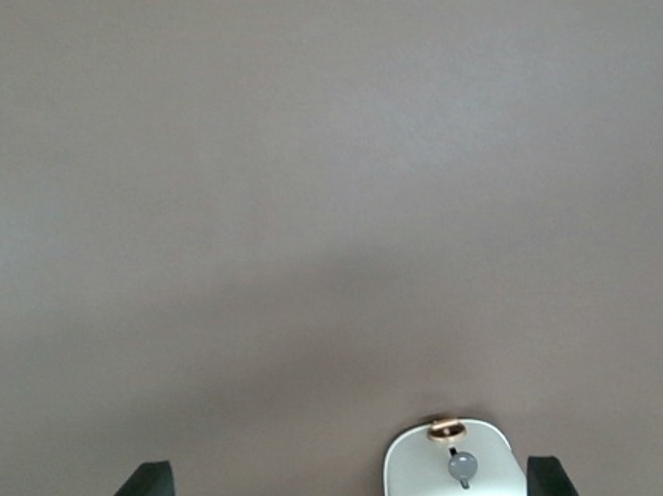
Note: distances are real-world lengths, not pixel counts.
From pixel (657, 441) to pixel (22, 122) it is 74.0 cm.
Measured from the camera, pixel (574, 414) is 62.0 cm away.
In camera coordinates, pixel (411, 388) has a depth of 62.8 cm.
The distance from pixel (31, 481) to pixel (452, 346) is 46.9 cm.
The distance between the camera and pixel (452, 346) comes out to 62.0 cm.
